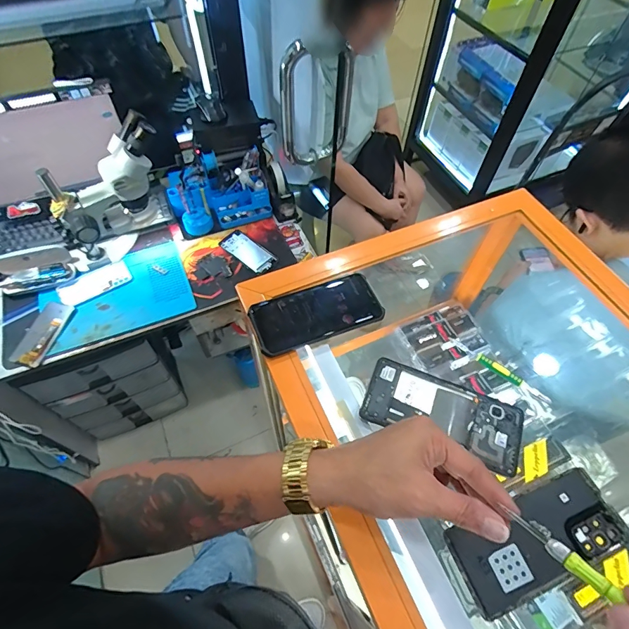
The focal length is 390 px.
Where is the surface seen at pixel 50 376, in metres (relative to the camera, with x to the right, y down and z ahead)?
(-0.687, 0.162, 1.022)

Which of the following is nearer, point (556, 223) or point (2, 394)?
point (556, 223)

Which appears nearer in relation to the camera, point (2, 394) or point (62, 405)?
point (2, 394)

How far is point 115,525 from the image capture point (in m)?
0.329

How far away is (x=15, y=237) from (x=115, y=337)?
36.2cm

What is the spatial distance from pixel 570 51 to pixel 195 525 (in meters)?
2.717

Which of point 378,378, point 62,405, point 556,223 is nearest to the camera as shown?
point 378,378

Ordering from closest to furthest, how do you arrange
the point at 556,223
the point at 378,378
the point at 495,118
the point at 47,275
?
1. the point at 378,378
2. the point at 556,223
3. the point at 47,275
4. the point at 495,118

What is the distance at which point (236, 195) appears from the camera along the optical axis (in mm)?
1074

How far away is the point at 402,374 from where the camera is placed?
16.65 inches

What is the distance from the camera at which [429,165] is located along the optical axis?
2.192 metres

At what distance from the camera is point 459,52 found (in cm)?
174.0

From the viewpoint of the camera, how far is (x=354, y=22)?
3.463 ft

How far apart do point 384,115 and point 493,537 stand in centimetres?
141.7

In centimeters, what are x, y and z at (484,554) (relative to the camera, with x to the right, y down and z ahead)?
(14.8, 20.9, 34.3)

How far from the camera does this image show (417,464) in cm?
28.7

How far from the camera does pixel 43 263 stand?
93.0cm

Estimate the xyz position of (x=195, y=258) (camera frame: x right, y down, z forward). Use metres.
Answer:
(-0.303, -0.143, 1.004)

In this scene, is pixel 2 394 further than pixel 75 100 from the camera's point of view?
Yes

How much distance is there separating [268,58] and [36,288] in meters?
0.825

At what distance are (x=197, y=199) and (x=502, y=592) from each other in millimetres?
995

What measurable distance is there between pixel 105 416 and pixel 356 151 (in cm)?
125.2

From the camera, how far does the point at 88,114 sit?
83.6 centimetres
